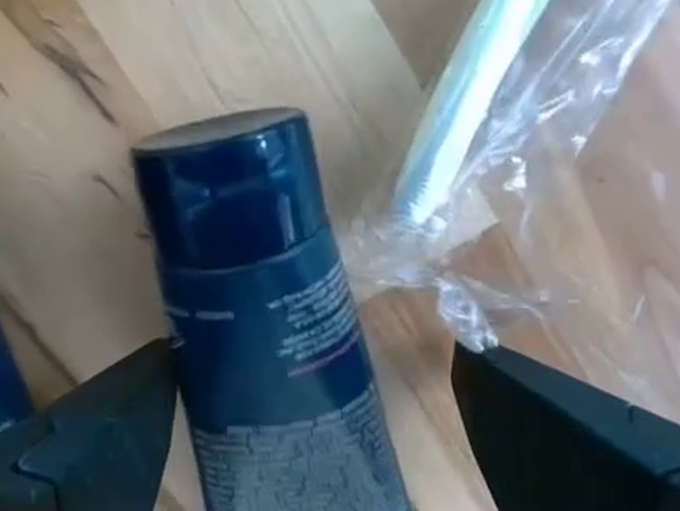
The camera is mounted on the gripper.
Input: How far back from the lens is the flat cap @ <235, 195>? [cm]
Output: 8.2 cm
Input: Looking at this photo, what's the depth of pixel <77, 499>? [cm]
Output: 5.9 cm
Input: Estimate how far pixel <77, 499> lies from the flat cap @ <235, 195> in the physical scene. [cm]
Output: 4.5 cm
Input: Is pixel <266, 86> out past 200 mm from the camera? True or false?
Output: False
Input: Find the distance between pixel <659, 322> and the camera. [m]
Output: 0.122 m
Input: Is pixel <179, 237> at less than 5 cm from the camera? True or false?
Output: False
